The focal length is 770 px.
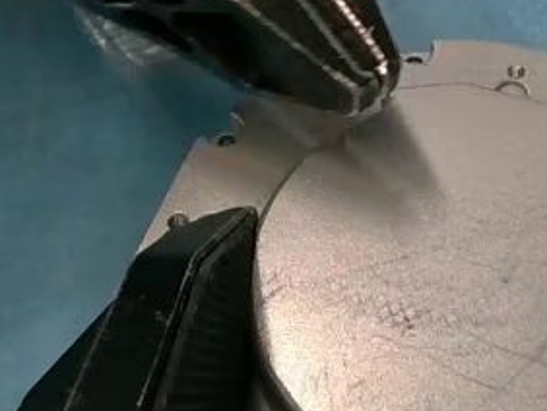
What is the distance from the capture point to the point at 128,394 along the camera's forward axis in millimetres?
67

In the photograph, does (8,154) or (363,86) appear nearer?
(363,86)

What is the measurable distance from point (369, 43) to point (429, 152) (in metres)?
0.021

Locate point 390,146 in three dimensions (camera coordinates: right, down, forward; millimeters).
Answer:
(16, -8, 102)

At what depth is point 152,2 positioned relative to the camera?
98mm

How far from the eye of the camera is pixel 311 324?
3.56 inches

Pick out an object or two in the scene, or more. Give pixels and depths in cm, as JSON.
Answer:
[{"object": "lid", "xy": [472, 316], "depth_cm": 8.7}]

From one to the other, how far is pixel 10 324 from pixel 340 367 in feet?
0.277

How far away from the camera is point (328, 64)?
0.085 metres

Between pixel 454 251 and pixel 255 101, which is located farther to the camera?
pixel 255 101

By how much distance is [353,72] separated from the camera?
0.085 metres

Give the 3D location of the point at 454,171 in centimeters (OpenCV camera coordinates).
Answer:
(2.4, -0.4, 9.9)

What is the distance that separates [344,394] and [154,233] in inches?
1.41

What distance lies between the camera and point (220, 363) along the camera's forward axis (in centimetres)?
8.3

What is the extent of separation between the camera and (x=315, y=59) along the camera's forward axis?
0.086 m

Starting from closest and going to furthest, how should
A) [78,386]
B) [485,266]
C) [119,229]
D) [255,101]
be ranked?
[78,386], [485,266], [255,101], [119,229]

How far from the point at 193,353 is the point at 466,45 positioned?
69 mm

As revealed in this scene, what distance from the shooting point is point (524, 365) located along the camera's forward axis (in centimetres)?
8.4
